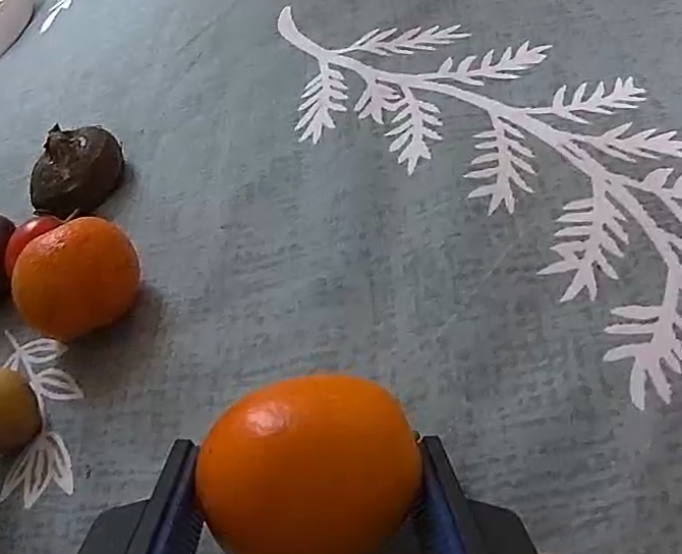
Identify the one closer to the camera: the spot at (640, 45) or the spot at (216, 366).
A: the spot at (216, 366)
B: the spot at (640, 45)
A
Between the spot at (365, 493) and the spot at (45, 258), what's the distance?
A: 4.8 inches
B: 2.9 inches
A
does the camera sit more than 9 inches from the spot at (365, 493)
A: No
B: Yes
A
